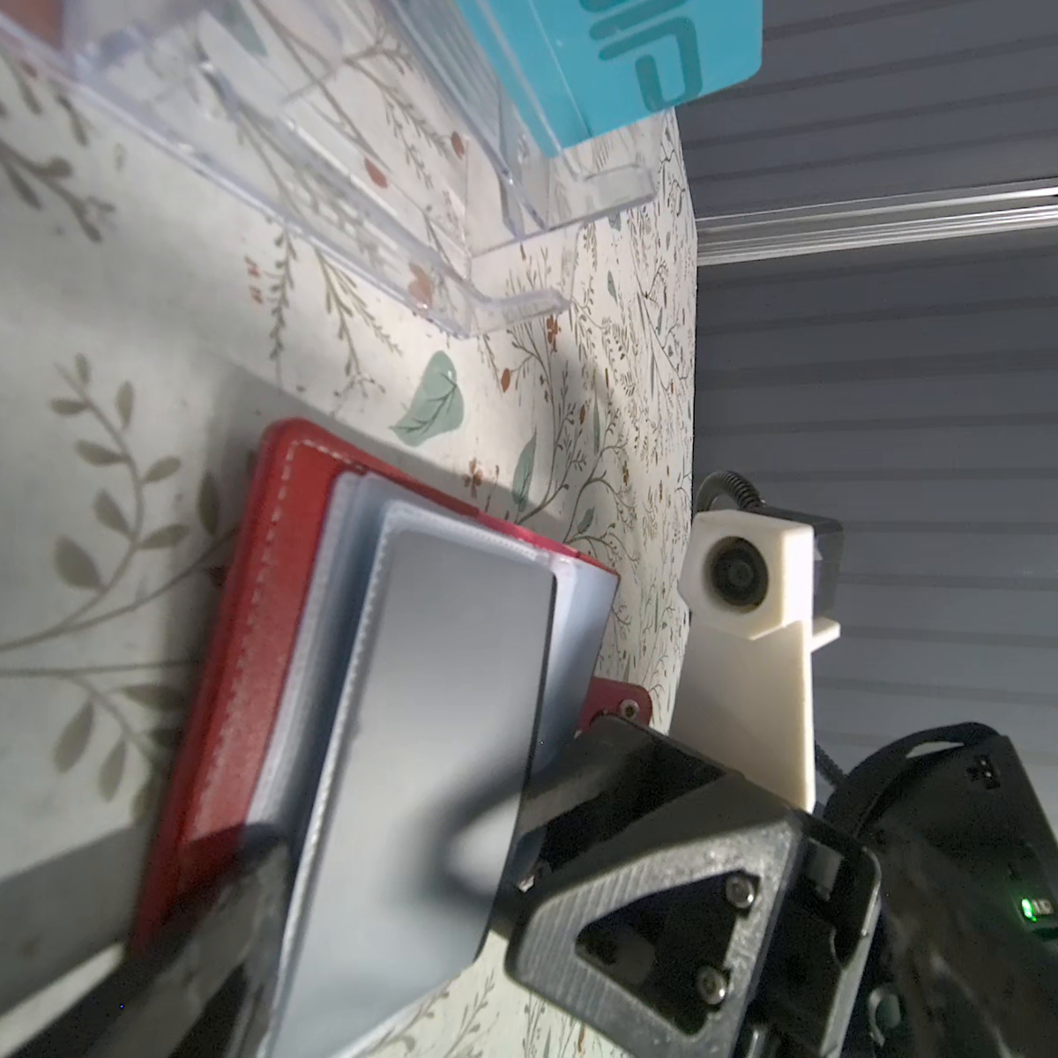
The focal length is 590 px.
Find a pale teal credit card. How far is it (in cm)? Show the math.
Location: (598, 63)
Edge pixels: (498, 77), (748, 77)
Size in the image = 748 - 498 = 250 px
Real size ≈ 5.8 cm
Distance from the camera = focal length × real size / size in the image = 590 × 5.8 / 250 = 13.7 cm
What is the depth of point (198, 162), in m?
0.09
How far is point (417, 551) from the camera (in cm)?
10.5
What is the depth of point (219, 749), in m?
0.08
